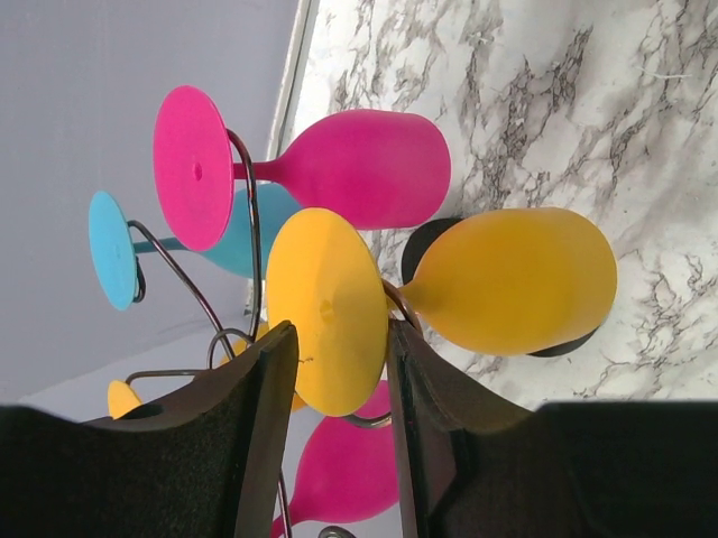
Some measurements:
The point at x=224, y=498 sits 7.0 centimetres from the camera.
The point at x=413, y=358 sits 10.5 centimetres from the camera.
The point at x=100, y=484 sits 4.3 centimetres from the camera.
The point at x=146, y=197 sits 57.3 centimetres from the camera.
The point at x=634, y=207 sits 37.6 centimetres from the camera.
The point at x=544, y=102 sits 40.3 centimetres from the camera.
